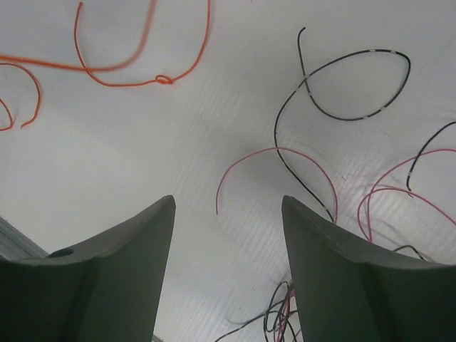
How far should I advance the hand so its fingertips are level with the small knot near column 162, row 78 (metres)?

approx. 0.138 metres

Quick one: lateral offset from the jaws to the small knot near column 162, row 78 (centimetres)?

left by 6.1 centimetres

